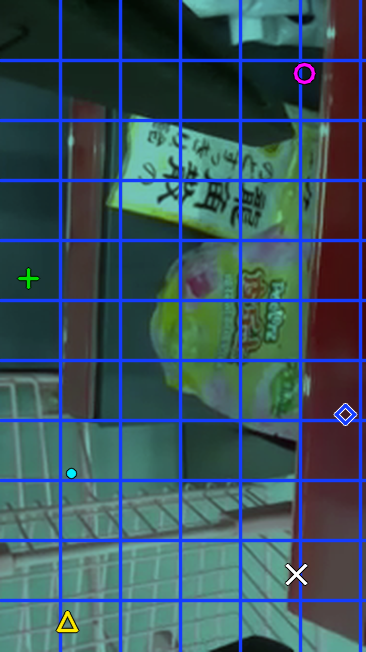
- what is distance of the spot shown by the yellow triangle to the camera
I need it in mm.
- I'd say 1094 millimetres.
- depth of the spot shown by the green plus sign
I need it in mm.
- It's 962 millimetres away.
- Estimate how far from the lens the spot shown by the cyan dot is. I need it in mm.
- Estimated at 1087 millimetres.
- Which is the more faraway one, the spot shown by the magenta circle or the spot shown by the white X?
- The spot shown by the magenta circle is the more distant one.
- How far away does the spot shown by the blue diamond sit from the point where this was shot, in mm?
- Approximately 241 millimetres.
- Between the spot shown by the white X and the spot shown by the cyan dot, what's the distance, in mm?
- ~871 millimetres
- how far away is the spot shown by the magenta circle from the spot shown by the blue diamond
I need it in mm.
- Best guess: 524 millimetres.
